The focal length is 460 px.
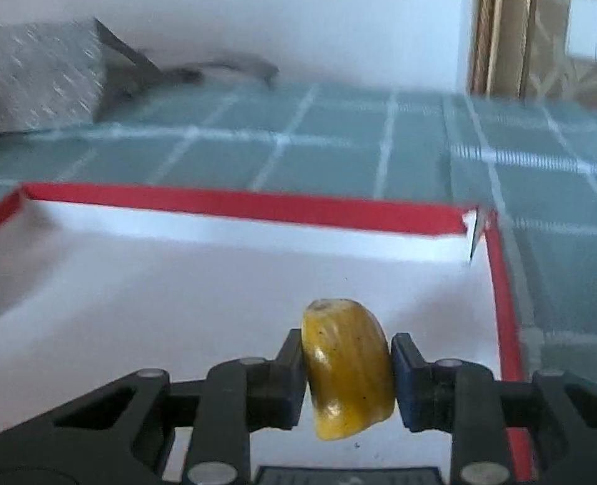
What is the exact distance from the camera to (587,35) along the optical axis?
49.3 cm

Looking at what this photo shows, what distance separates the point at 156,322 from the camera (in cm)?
23.4

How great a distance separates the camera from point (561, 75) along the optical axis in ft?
1.754

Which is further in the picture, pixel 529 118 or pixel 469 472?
pixel 529 118

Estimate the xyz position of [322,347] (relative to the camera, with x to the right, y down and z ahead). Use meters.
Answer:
(0.006, 0.027, 0.116)

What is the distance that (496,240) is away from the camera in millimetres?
222

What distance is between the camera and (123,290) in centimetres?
25.5

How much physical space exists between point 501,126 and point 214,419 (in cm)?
44.9

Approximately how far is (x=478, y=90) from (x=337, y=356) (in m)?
0.556

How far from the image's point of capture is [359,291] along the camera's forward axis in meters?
0.246

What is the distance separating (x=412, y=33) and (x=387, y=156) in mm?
361

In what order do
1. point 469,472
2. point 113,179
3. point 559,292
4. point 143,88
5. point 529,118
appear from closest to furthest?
point 469,472 → point 559,292 → point 113,179 → point 529,118 → point 143,88

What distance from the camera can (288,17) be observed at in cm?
65.7

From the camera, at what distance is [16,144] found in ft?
1.509

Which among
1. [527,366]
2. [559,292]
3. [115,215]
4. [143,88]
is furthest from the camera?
[143,88]

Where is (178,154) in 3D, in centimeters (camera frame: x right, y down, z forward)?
(-10.8, -7.7, 40.1)

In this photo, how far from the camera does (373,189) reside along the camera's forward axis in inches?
13.37

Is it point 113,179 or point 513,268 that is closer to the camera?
point 513,268

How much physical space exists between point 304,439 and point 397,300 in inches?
3.67

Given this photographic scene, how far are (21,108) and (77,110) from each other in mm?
82

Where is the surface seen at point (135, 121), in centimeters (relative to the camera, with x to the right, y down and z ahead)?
(-17.8, -12.9, 47.0)

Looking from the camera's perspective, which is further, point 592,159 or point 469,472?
point 592,159

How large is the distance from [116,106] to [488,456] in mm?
542
